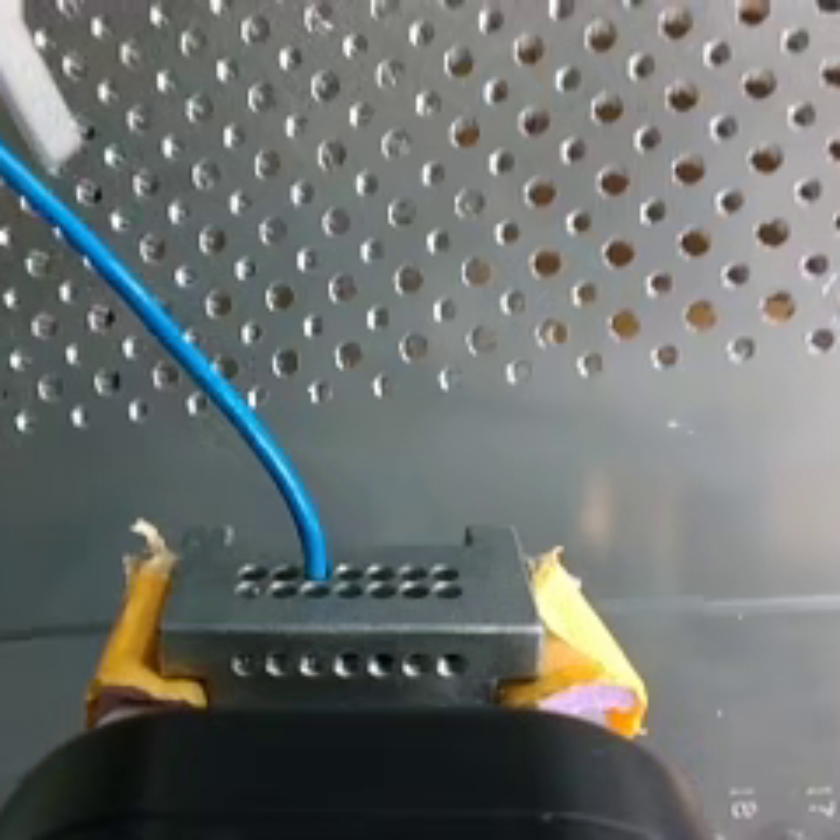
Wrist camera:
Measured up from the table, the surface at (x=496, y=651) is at 204 mm.
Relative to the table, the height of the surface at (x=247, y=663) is 207 mm.
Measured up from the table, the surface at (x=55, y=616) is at 0 mm.
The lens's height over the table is 311 mm.
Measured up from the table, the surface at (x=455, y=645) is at 205 mm.
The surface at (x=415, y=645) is 205 mm above the table.
